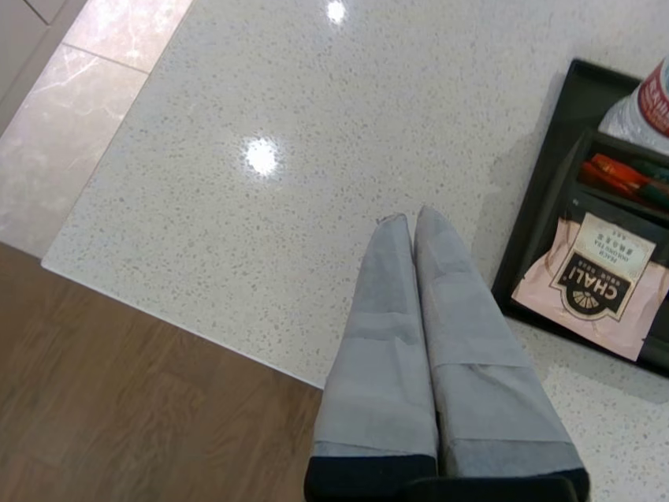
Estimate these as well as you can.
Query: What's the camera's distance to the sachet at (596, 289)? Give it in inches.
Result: Approximately 13.0 in.
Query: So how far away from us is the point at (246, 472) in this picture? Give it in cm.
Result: Approximately 114.6 cm.
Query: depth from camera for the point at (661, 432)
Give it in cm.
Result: Approximately 36.8 cm.
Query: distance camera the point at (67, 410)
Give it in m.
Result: Approximately 1.226 m.
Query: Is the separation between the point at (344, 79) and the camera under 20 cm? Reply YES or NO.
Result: NO.
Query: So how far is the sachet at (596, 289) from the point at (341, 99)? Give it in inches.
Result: Approximately 10.6 in.
